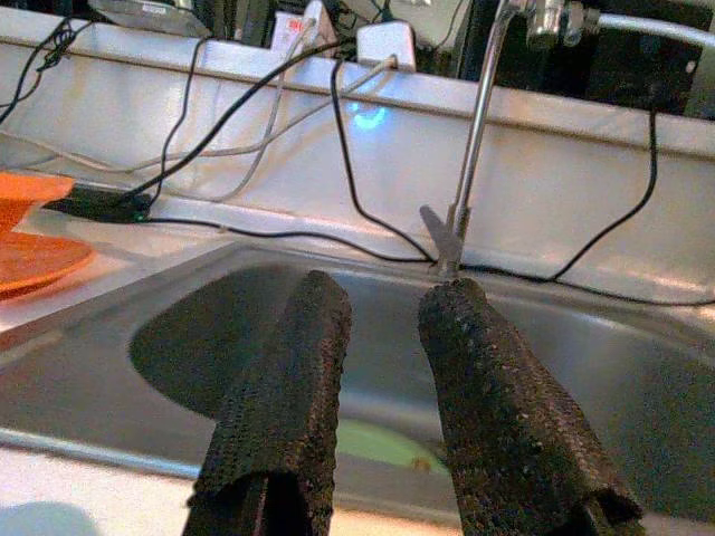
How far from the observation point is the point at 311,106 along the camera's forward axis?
559 millimetres

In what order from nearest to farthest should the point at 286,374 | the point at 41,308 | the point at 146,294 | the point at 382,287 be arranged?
the point at 286,374 → the point at 41,308 → the point at 146,294 → the point at 382,287

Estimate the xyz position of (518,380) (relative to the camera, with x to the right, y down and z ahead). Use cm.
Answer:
(2.4, 1.8, 6.7)

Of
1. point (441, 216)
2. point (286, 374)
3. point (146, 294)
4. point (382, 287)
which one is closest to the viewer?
point (286, 374)

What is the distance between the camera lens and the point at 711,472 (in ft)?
1.205

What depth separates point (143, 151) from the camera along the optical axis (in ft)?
1.909

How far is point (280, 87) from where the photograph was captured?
0.540m

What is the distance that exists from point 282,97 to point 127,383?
0.450 m

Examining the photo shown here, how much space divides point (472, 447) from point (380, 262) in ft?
1.578

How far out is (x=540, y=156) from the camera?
56.5 cm

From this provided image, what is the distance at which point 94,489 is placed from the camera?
13.1 cm

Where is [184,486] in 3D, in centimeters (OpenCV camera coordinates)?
(-5.4, 7.0, 13.8)

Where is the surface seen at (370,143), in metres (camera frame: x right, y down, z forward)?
(0.016, -0.151, 0.569)

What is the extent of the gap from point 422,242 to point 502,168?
139 millimetres

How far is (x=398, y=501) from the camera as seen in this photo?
0.146 meters

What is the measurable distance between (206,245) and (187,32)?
0.265m

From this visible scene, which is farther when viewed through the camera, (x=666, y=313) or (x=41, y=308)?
(x=666, y=313)

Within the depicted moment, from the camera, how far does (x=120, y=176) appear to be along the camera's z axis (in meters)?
0.582

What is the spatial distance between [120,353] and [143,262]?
199mm

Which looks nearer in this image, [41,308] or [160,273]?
[41,308]

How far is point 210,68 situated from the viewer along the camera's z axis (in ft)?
1.812

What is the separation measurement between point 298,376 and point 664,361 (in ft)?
1.618

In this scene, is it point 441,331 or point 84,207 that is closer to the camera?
point 441,331
